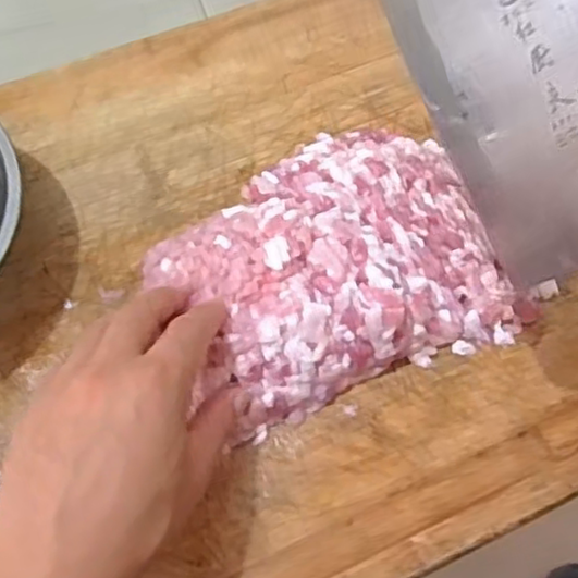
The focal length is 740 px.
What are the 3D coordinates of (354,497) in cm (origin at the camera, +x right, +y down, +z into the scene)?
(3.4, 10.9, 38.8)

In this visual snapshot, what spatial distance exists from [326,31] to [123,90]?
0.487 feet

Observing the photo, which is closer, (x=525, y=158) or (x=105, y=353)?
(x=525, y=158)

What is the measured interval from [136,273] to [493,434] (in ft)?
0.740

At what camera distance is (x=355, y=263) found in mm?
407

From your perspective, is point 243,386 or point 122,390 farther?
point 243,386

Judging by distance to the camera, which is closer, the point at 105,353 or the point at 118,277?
the point at 105,353

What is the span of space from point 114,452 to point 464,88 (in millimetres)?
210

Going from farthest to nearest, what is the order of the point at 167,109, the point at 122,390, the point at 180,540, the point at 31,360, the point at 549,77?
the point at 167,109, the point at 31,360, the point at 180,540, the point at 122,390, the point at 549,77

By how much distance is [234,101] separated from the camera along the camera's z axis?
0.503 metres

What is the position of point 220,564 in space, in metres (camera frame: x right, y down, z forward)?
(-0.034, 0.139, 0.377)

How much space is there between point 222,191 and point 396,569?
0.807ft

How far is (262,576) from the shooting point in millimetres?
370

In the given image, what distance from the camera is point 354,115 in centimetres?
49.8

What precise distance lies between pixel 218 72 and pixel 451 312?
23.6 cm

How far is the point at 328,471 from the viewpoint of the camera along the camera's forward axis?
15.50 inches

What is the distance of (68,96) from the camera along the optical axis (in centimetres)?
50.3

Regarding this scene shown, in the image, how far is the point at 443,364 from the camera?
0.418 m

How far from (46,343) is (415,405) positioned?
0.210 metres

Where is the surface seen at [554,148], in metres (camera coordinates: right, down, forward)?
(0.103, -0.055, 0.285)

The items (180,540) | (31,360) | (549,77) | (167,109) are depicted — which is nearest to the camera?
(549,77)

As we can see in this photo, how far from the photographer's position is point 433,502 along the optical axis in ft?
1.267

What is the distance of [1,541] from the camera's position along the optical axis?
11.87 inches
